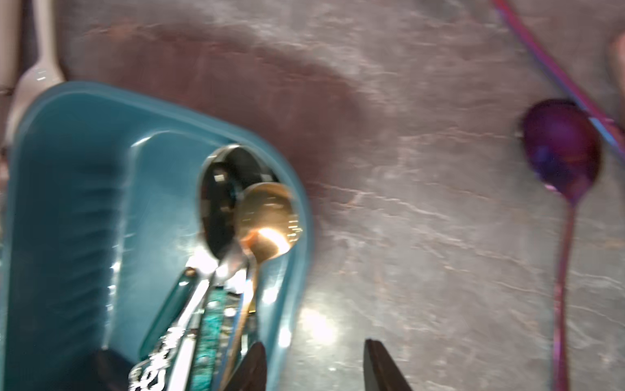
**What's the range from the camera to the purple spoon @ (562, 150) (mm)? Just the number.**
154

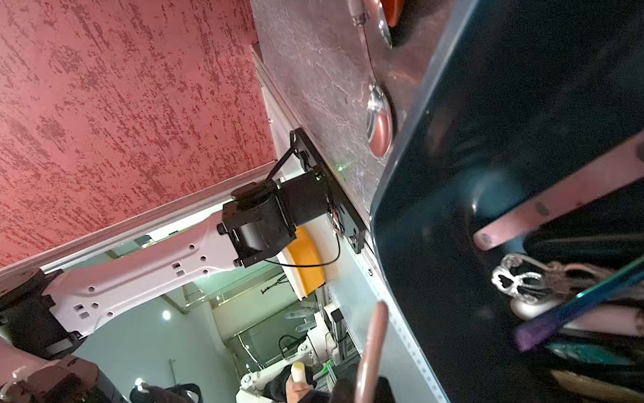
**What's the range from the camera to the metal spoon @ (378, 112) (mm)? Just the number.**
240

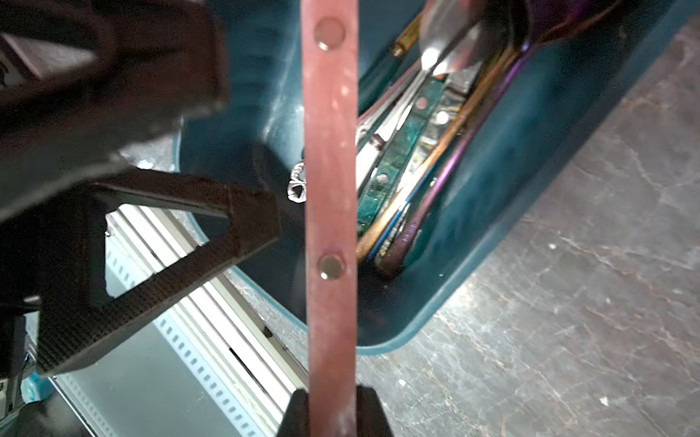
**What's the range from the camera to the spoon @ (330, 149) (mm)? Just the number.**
73

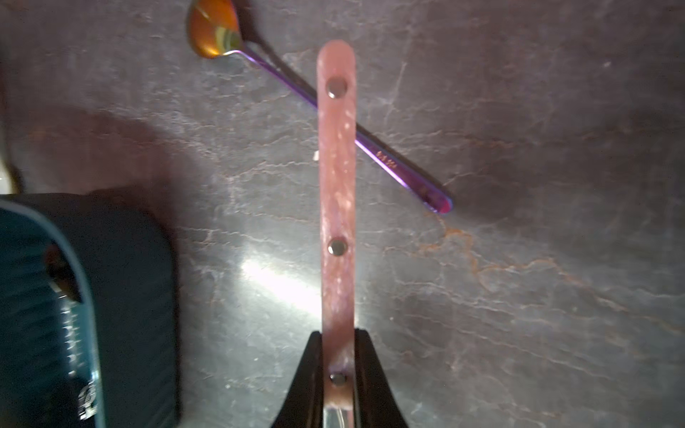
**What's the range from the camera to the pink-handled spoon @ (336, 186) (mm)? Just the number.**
74

